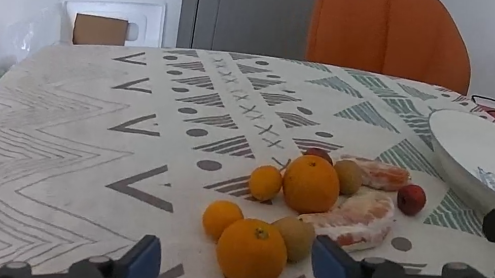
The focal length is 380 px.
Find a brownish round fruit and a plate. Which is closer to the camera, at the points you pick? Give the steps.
Brownish round fruit: pixel (297, 234), depth ≈ 21.4 cm
Plate: pixel (491, 168), depth ≈ 36.5 cm
Depths: 21.4 < 36.5
Closer to the camera: brownish round fruit
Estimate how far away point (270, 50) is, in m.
1.746
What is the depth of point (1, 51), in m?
1.449
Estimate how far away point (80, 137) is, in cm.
28.2
